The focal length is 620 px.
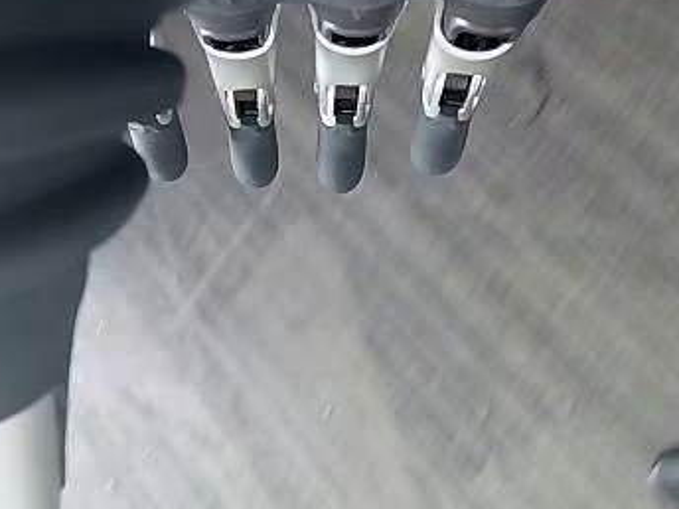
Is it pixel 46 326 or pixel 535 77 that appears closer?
pixel 46 326

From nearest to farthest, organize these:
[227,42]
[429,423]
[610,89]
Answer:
[227,42] < [610,89] < [429,423]

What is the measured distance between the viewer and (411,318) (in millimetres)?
769

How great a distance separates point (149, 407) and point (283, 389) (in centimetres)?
31.8

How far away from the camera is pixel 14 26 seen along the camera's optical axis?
0.171 feet

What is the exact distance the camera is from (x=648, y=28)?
59.7 centimetres

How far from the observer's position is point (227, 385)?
959 millimetres

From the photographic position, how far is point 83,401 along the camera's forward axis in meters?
1.183

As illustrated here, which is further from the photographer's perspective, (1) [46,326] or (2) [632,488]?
(2) [632,488]

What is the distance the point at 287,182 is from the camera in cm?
83.4

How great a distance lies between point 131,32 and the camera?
63 mm

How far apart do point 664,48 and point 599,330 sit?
27.4 centimetres

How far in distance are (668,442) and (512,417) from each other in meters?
0.150

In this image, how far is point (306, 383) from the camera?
87.4 cm

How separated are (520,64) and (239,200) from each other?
414mm

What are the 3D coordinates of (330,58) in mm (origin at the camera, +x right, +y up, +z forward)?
(-2, 48, 153)

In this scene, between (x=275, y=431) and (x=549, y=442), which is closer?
(x=549, y=442)

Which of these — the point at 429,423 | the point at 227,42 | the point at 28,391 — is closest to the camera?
the point at 28,391

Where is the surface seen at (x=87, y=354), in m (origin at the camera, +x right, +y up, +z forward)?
(-0.479, -0.192, 1.153)

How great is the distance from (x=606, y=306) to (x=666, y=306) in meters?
0.051

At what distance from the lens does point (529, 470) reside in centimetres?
72.3

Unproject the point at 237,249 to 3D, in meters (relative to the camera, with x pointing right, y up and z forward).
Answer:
(-0.149, 0.006, 0.902)

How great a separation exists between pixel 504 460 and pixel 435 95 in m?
0.659
